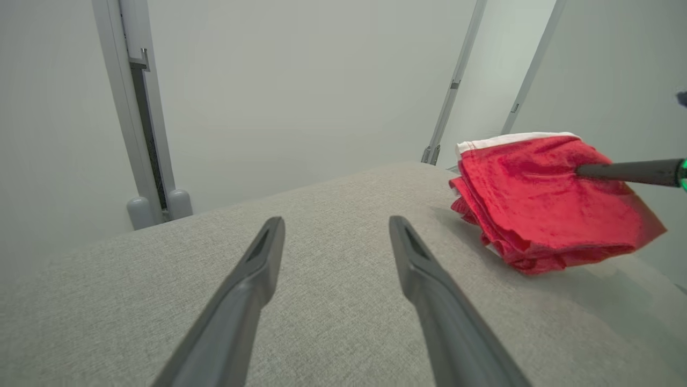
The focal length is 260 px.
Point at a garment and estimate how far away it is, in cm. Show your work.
Position in the image: (541, 198)
Opposite edges: (544, 132), (566, 267)
Span in the image = sqrt((566 - 544)^2 + (267 - 132)^2) = 137 px
Physical span ≈ 14.8 cm
Depth = focal length * physical span / span in the image = 260 * 14.8 / 137 = 28.1 cm
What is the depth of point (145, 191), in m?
0.513
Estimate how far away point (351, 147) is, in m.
0.829
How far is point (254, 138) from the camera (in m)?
0.609
